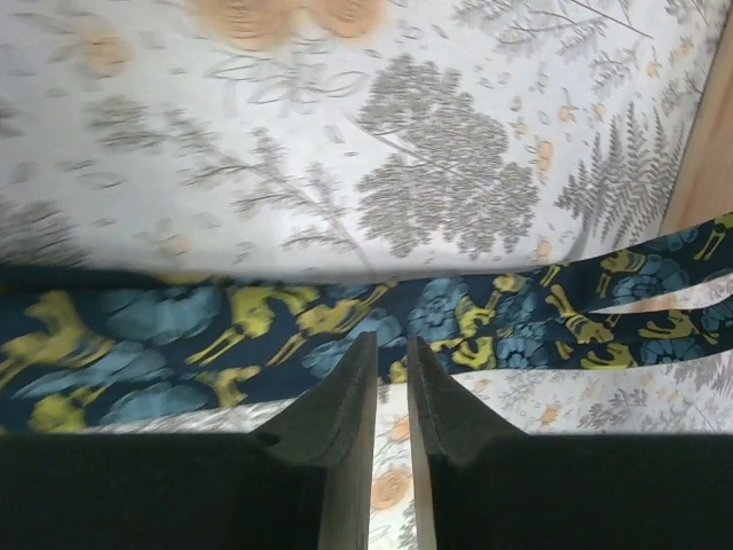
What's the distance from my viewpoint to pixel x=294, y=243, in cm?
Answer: 21.1
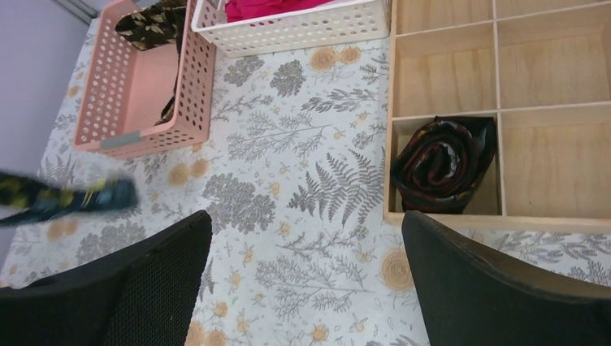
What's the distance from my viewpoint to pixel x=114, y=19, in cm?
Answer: 65.5
